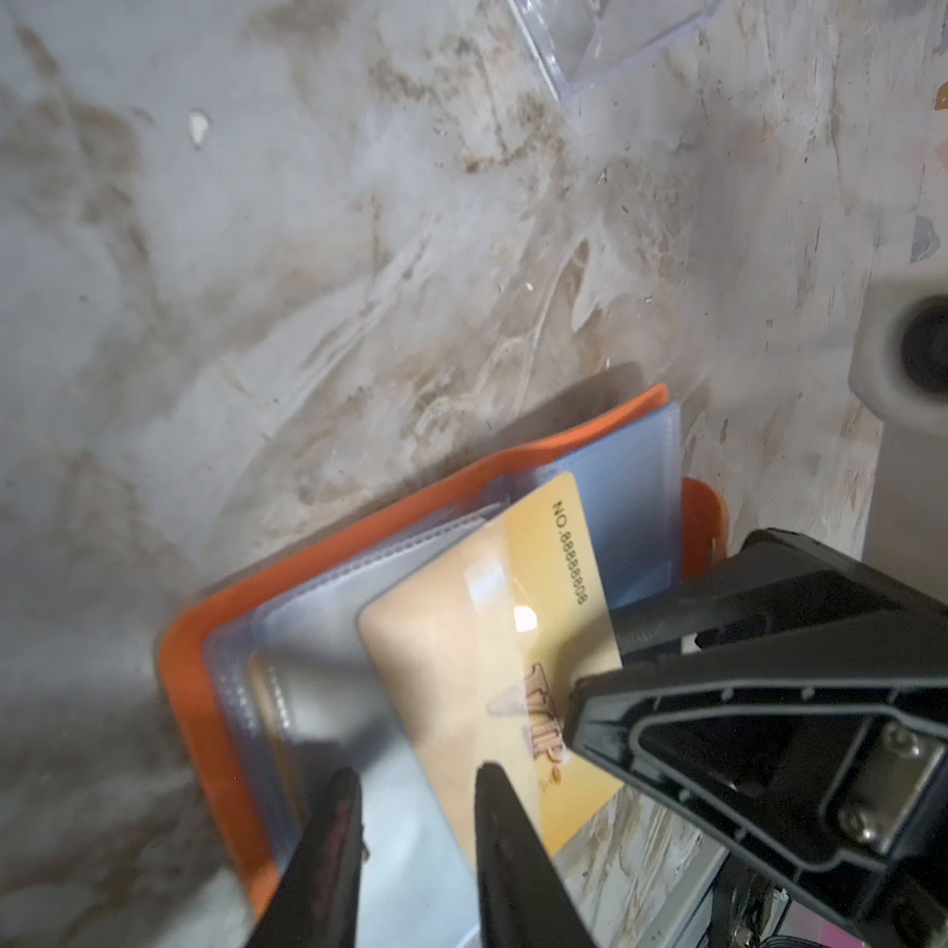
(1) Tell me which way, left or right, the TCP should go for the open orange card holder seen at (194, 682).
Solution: left
